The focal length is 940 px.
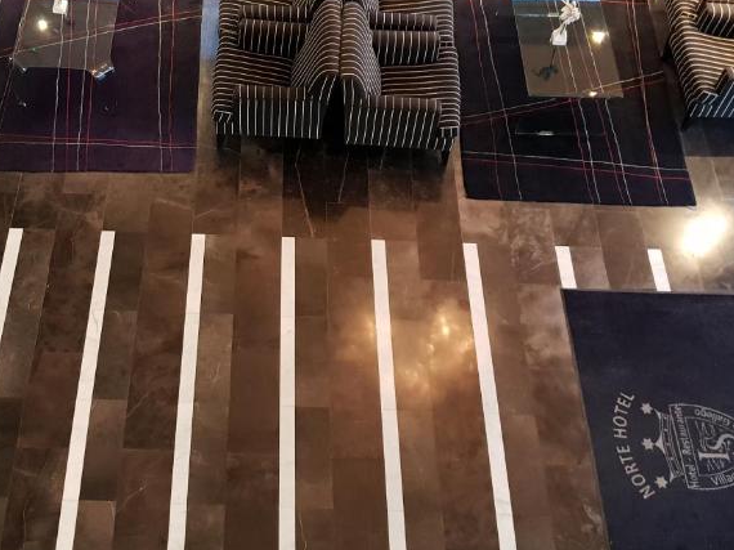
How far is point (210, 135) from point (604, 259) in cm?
312

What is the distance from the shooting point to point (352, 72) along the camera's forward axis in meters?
6.51

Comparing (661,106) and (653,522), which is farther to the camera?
(661,106)

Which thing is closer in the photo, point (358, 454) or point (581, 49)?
point (358, 454)

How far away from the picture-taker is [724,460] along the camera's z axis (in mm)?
6422

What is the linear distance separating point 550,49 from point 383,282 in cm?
237

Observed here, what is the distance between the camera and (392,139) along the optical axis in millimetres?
7106

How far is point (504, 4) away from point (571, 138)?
61.3 inches

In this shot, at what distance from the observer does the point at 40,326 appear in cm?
628

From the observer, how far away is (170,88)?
7.49 m

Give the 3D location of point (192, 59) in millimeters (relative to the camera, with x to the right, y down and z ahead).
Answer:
(-1463, -1810, 7691)

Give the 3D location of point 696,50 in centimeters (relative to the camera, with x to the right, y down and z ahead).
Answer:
(257, -178, 766)

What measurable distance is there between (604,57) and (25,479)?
17.3 ft

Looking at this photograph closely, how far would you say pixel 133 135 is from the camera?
7207 mm

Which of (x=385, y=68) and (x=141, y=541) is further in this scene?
(x=385, y=68)

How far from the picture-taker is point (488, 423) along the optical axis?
6358mm

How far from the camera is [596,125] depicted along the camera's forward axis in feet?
25.5

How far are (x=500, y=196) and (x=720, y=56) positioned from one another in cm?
215

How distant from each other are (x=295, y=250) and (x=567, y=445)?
225cm

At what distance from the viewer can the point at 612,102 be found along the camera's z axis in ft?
26.1

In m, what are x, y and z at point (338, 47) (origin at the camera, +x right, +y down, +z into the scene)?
(-0.21, -1.63, 6.62)
